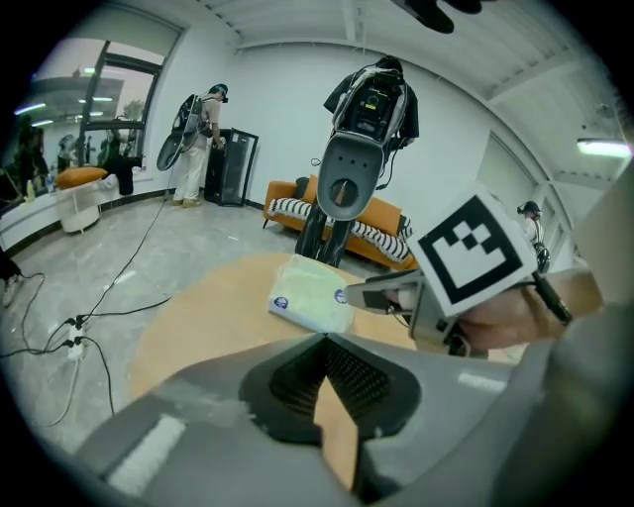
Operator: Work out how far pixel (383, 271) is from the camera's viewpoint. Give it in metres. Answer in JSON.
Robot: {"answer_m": 1.564}
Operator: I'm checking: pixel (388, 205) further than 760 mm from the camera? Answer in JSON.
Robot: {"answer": true}
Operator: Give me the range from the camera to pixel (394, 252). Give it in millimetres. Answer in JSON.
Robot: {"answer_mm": 1264}
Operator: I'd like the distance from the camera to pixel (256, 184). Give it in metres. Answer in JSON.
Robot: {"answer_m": 1.903}
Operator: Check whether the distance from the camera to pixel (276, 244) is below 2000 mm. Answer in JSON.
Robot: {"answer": true}
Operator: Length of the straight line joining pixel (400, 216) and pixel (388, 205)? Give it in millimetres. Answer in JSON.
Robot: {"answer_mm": 228}
